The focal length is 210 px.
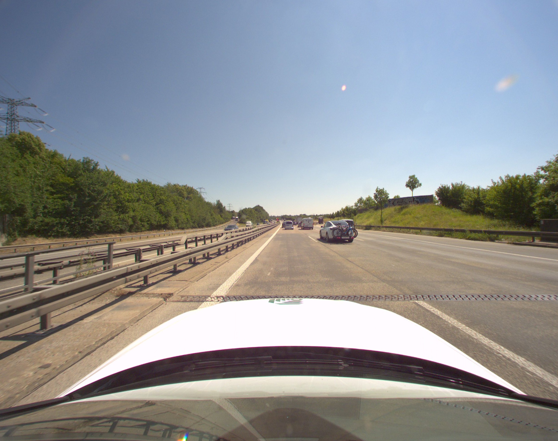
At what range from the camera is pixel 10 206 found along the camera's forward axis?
2008 centimetres

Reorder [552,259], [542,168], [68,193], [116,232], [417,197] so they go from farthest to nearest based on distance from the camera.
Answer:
[417,197] → [116,232] → [68,193] → [542,168] → [552,259]

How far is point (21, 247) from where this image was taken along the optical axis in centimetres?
1862

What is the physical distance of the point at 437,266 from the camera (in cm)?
667

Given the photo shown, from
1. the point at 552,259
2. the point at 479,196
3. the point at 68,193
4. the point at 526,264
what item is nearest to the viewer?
the point at 526,264

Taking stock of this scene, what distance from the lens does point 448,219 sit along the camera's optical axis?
2674cm

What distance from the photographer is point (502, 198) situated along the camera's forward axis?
22043 millimetres

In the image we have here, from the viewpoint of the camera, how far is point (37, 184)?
79.1ft

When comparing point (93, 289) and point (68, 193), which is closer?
point (93, 289)

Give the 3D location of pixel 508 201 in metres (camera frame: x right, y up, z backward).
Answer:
(22.73, 1.79, -21.00)

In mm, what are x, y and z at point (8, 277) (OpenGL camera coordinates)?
(-5778, -1214, -4402)

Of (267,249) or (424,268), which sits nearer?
(424,268)

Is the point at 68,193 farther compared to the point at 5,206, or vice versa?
the point at 68,193

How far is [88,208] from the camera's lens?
1112 inches

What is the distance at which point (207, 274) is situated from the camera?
6.14 metres

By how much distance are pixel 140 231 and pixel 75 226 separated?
49.6 ft

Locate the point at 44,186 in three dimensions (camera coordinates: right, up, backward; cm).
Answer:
(-2827, 380, -2470)

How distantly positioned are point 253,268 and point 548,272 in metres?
8.36

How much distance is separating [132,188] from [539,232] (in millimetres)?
56126

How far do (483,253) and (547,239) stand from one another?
7.78 metres

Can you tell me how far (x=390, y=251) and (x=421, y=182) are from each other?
125 ft

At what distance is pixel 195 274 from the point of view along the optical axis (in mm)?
5919

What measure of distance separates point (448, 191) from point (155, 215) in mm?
58931
